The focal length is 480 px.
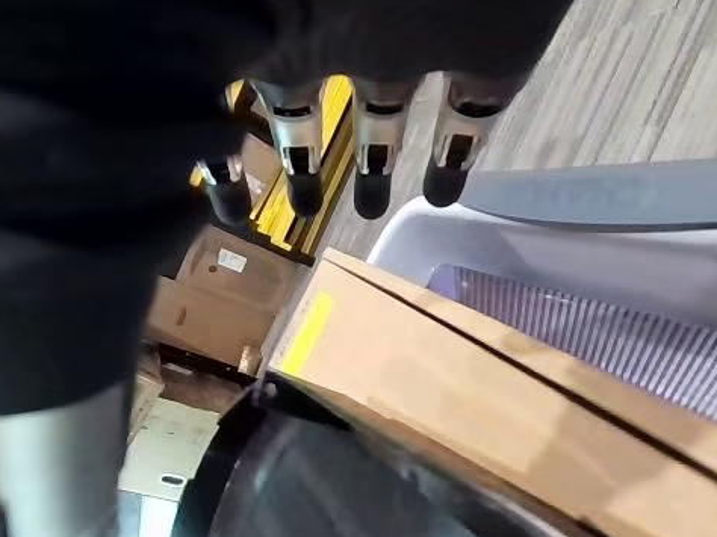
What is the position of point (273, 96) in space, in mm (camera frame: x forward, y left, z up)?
(139, 25, 51)

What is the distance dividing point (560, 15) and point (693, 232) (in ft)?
0.55

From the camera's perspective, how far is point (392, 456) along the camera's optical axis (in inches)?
6.29

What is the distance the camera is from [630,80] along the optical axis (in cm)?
95.9

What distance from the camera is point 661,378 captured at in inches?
9.81

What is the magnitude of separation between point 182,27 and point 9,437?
0.279 feet

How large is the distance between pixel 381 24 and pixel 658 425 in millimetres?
110

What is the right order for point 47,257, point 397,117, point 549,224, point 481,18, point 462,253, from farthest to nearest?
point 462,253
point 549,224
point 397,117
point 481,18
point 47,257

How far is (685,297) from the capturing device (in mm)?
240

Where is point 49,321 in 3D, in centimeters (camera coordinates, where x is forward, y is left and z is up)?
(7.9, 5.5, -0.9)

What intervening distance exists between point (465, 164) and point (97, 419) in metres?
0.12

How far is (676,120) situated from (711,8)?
215 mm

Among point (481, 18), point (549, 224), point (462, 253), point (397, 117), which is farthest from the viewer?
point (462, 253)

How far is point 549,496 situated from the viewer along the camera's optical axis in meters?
0.14

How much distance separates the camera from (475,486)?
0.13 metres

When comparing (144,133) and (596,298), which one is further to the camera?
(596,298)

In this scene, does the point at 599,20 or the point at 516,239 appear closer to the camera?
the point at 516,239

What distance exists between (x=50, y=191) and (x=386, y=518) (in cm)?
16.9

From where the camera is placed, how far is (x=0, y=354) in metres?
0.08

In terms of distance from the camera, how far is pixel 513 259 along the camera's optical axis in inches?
13.34

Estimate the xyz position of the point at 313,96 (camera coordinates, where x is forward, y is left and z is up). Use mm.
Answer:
(143, 14, 52)

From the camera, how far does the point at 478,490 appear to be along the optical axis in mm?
130

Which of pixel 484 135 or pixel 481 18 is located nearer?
pixel 481 18
